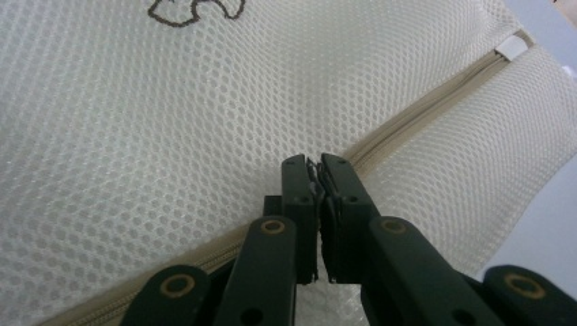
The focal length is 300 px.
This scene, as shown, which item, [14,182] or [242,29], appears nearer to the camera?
[14,182]

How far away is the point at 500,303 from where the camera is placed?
5.4cm

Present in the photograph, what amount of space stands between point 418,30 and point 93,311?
0.195m

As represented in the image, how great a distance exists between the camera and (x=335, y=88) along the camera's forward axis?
0.148 m

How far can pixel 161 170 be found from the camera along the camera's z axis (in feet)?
0.321

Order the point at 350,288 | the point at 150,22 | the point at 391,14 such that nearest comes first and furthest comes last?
1. the point at 350,288
2. the point at 150,22
3. the point at 391,14

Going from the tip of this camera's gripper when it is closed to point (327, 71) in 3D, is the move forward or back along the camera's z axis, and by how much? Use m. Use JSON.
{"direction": "forward", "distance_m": 0.039}

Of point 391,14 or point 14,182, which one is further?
point 391,14

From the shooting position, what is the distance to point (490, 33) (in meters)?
0.194

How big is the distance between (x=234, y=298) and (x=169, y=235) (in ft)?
0.160

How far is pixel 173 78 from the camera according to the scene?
0.123 m

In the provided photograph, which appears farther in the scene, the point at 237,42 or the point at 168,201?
the point at 237,42

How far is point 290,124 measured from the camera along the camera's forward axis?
13.4cm

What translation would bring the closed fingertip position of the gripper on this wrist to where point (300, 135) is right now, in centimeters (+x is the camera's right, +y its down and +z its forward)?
(-0.3, -1.9, 1.9)

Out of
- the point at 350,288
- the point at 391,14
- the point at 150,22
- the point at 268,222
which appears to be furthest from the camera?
the point at 391,14

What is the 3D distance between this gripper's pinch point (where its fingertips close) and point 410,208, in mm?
40

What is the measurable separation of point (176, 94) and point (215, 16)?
0.050 m

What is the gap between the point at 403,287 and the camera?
54 millimetres

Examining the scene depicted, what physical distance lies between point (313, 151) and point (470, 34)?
5.58 inches

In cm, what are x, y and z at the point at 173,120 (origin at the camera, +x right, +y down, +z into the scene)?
(-4.1, -1.5, 10.5)

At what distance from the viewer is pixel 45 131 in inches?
3.47

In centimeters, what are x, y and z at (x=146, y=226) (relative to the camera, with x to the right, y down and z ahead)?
(-4.4, 2.0, 9.1)

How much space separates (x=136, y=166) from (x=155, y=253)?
2.8cm

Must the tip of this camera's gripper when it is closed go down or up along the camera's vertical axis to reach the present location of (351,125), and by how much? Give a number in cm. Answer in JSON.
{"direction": "up", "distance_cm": 2.4}

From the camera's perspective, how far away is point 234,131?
119 millimetres

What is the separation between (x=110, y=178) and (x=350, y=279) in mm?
77

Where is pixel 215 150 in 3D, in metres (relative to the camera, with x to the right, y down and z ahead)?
(-0.027, -0.005, 0.112)
